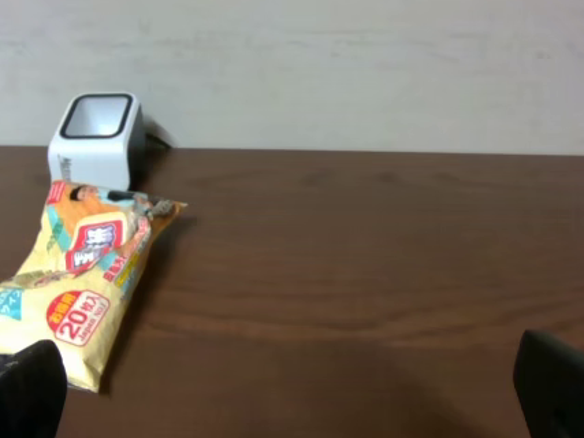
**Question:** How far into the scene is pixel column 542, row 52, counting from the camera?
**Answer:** About 53.6 cm.

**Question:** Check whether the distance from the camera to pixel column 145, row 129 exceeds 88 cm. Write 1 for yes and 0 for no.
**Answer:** 0

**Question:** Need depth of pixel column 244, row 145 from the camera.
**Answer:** About 61.6 cm.

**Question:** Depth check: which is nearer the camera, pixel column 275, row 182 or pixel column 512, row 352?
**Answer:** Pixel column 512, row 352.

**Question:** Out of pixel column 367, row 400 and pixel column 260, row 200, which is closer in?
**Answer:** Pixel column 367, row 400.

